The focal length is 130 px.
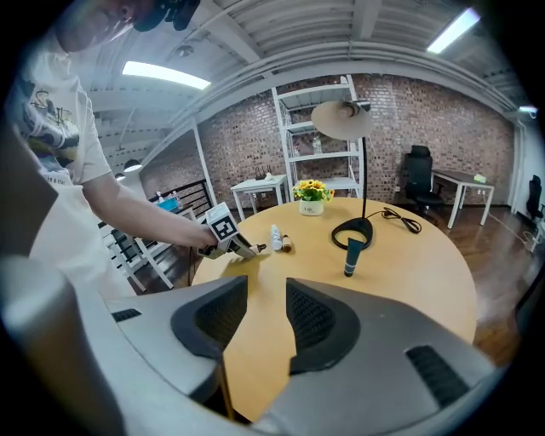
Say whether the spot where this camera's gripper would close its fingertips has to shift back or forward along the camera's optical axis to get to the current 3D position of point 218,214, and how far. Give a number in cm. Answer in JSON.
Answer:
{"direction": "forward", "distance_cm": 21.9}

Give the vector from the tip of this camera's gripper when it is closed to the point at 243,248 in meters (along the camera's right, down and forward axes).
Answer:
(-0.073, 0.056, 0.272)

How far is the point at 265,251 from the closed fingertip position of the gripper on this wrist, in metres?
0.368

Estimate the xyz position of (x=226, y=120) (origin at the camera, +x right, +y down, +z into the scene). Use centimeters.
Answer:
(-93.6, -198.7, 235.1)

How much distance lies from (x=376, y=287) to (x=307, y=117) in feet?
8.031

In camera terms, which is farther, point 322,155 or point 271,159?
point 271,159

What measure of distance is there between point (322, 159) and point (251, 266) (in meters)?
2.215

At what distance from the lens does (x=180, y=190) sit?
2.487 meters

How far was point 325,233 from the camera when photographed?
484 mm

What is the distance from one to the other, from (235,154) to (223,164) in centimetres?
41.6

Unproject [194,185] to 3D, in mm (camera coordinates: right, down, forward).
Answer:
(-1820, -662, 2836)

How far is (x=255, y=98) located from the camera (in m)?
1.977

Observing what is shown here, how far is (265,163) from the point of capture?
2466 mm

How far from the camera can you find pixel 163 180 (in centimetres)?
389.7

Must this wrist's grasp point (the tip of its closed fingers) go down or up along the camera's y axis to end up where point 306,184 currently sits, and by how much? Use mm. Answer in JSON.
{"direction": "up", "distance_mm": 194}

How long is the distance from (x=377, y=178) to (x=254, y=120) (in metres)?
2.517

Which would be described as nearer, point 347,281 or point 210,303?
point 210,303

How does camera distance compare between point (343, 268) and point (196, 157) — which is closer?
point (343, 268)

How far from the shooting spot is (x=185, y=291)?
0.067 meters

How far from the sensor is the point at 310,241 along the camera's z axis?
0.462m

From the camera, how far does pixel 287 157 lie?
164.1 centimetres

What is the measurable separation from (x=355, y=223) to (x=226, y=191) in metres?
3.017

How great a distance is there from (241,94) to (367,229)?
3.015 meters

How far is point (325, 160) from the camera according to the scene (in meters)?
2.043

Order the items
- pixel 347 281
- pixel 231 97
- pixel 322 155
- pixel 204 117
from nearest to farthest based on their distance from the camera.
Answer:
1. pixel 347 281
2. pixel 322 155
3. pixel 231 97
4. pixel 204 117

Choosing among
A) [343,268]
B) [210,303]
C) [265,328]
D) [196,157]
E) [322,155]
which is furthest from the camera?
[196,157]

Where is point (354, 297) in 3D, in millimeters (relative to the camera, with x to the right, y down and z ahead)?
(51, 51, 60)
